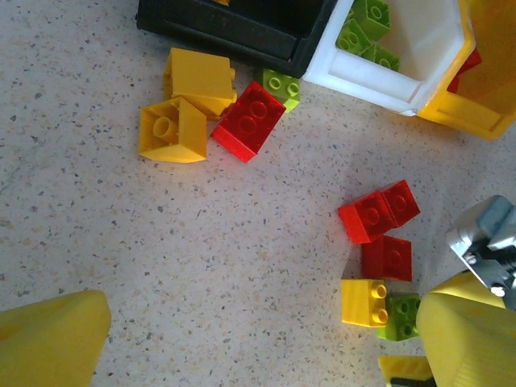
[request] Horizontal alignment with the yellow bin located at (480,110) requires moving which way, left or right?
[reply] Right.
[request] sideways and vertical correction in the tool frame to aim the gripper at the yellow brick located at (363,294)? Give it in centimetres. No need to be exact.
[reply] 7 cm right / 9 cm down.
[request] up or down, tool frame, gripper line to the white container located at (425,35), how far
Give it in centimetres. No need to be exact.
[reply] 7 cm up.
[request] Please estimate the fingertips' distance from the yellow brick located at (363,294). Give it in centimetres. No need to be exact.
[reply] 15 cm.
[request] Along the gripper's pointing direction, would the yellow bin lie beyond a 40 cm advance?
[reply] No.
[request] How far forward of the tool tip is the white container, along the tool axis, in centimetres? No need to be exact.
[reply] 24 cm.
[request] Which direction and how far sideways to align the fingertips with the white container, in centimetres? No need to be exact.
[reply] 14 cm right.
